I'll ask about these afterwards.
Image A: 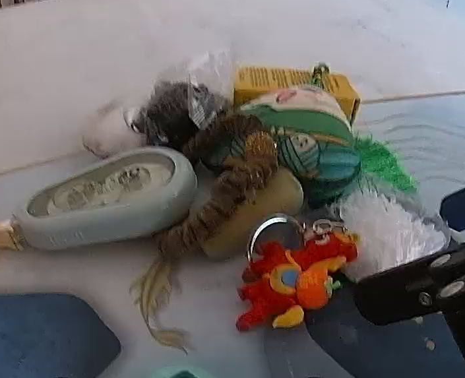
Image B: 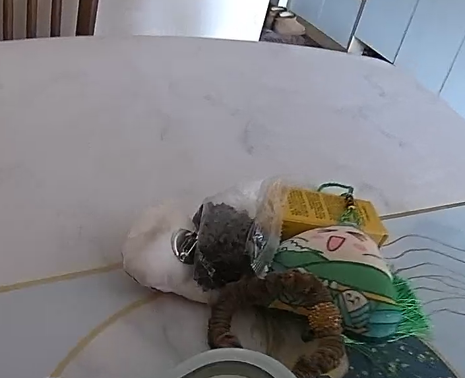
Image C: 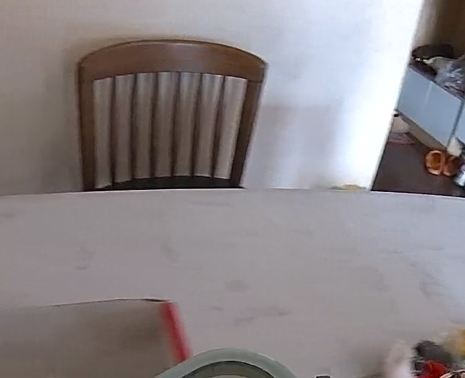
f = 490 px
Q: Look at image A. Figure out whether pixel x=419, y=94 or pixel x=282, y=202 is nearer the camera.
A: Between pixel x=282, y=202 and pixel x=419, y=94, the lens is nearest to pixel x=282, y=202.
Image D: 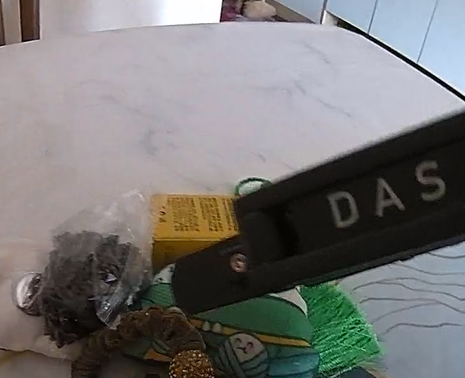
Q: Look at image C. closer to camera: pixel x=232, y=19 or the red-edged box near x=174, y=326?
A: Comparing pixel x=232, y=19 and the red-edged box near x=174, y=326, the smaller distance from the camera belongs to the red-edged box near x=174, y=326.
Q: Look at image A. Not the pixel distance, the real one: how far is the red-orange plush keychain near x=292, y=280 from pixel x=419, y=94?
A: Going straight from the red-orange plush keychain near x=292, y=280 to pixel x=419, y=94 covers 23.8 centimeters.
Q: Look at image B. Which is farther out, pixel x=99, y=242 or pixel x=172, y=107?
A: Comparing pixel x=172, y=107 and pixel x=99, y=242, the more distant object is pixel x=172, y=107.
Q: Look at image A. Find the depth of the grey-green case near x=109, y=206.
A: The range from the camera to the grey-green case near x=109, y=206 is 20.7 centimeters.
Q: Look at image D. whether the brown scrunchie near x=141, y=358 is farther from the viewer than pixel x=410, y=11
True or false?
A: false
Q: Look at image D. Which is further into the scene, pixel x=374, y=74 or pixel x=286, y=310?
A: Between pixel x=374, y=74 and pixel x=286, y=310, the one lying at greater depth is pixel x=374, y=74.
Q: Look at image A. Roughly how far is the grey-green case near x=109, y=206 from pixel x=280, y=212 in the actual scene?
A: Measured point to point, the grey-green case near x=109, y=206 and pixel x=280, y=212 are 7.3 centimeters apart.
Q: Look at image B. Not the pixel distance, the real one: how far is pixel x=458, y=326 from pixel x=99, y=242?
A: In the real scene, pixel x=458, y=326 and pixel x=99, y=242 are separated by 23.1 centimeters, point to point.
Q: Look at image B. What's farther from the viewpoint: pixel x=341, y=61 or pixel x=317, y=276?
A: Between pixel x=341, y=61 and pixel x=317, y=276, the greater distance from the camera belongs to pixel x=341, y=61.
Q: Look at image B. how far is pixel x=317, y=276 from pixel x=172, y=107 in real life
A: The 3D distance between pixel x=172, y=107 and pixel x=317, y=276 comes to 21.9 centimeters.
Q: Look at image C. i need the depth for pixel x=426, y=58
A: The camera sees pixel x=426, y=58 at a depth of 304.5 centimeters.
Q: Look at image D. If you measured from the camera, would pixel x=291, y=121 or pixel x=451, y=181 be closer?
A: Between pixel x=291, y=121 and pixel x=451, y=181, the one more in the foreground is pixel x=451, y=181.
